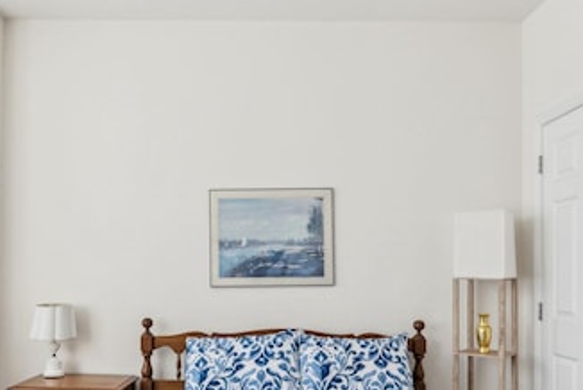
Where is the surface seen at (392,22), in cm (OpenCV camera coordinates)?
(63, -108, 372)

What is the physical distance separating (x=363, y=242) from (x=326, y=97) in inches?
37.7

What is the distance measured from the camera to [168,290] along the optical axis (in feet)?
11.1

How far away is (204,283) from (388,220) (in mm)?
1240

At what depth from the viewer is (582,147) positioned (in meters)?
3.04

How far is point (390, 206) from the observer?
11.7 feet

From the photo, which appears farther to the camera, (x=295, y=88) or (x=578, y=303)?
(x=295, y=88)

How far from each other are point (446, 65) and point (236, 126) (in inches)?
54.8

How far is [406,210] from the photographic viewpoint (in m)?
3.56

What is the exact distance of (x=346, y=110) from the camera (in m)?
3.63

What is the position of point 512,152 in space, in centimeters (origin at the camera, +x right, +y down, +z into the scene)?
(139, -24, 365)

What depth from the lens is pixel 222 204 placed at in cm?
348

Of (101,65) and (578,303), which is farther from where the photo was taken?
(101,65)

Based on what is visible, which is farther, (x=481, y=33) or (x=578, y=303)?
(x=481, y=33)

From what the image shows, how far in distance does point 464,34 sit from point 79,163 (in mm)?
2594

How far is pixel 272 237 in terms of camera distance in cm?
347

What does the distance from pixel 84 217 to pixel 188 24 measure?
1.41 metres

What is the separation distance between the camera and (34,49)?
3.55 meters

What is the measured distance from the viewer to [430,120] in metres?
3.65

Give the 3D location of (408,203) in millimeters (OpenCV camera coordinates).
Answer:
(735, 69, 3566)

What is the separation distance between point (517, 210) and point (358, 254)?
105cm
